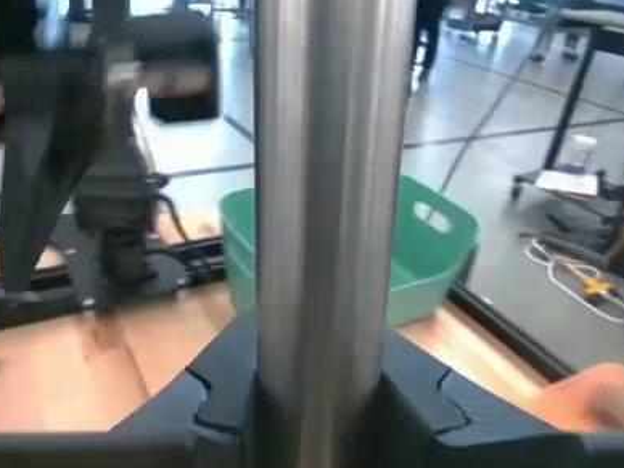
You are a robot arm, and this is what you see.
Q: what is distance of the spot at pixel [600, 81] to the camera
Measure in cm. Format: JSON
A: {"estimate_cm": 492}
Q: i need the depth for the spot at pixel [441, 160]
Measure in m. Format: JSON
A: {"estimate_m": 3.45}
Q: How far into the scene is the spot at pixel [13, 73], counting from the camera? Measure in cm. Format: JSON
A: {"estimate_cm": 17}
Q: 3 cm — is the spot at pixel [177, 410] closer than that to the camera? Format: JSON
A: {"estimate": false}
